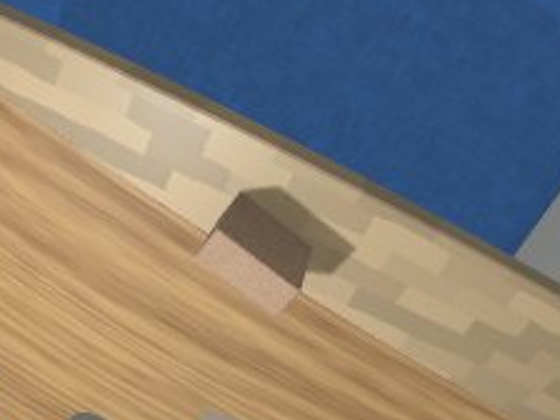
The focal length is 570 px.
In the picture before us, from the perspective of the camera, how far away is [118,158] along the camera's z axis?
0.39 m

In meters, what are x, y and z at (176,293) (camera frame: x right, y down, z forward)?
(-0.079, 0.061, 0.425)

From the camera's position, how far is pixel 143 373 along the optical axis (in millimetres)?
463

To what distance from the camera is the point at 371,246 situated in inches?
15.09

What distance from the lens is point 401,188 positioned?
1295 mm

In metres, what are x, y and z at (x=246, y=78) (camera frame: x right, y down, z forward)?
(-0.082, -0.292, 1.259)

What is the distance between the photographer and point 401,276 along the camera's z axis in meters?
0.39

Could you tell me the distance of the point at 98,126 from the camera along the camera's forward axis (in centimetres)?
38.3

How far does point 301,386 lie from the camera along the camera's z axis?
1.447 feet

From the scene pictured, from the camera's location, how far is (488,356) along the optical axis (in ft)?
1.32

